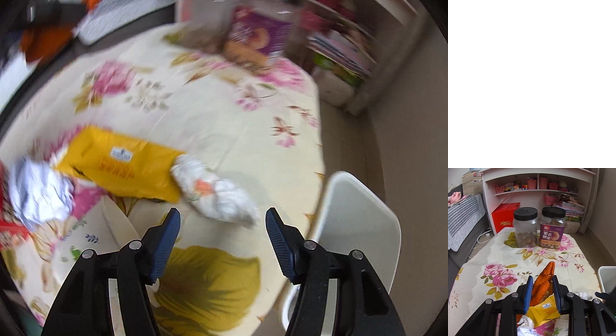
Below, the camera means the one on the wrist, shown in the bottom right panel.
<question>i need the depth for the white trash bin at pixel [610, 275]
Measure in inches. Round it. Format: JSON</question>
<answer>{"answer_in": 15}</answer>
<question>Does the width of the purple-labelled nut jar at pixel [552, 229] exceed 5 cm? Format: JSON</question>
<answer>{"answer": true}</answer>
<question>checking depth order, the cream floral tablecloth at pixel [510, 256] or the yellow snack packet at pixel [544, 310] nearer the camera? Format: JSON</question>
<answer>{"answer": "yellow snack packet"}</answer>
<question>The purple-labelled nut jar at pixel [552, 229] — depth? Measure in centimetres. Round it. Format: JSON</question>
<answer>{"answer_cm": 32}</answer>
